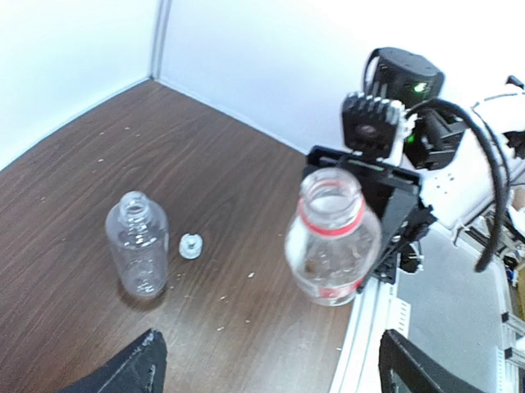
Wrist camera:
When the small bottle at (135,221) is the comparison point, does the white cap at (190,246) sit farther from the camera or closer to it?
Farther
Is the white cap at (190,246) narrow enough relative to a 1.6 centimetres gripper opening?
No
